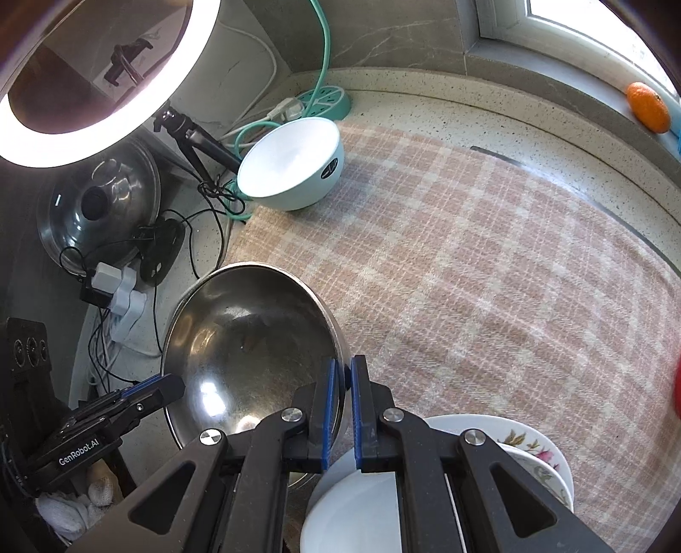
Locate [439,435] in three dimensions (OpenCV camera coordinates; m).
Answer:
(0.032, 0.046, 0.074)

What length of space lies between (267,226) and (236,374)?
16.9 cm

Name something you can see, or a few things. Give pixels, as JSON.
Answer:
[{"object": "stacked plates", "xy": [532, 451]}]

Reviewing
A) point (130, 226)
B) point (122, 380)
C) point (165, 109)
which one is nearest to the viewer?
point (165, 109)

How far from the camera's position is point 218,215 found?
374mm

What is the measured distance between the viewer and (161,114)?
19.3cm

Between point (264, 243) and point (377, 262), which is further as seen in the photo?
point (264, 243)

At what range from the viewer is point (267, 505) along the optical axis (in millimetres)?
43

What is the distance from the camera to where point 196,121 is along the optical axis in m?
0.328

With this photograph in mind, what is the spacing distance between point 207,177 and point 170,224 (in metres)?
0.144

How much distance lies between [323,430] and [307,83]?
22.69 inches

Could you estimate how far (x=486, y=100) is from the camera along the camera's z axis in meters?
0.250

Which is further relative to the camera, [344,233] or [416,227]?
[344,233]

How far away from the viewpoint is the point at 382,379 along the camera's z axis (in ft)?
0.628

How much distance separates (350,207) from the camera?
24.6cm

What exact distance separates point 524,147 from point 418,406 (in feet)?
1.065

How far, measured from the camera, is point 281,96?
41.0 centimetres

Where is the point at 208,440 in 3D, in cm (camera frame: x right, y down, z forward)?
(-4.0, 4.4, 6.4)
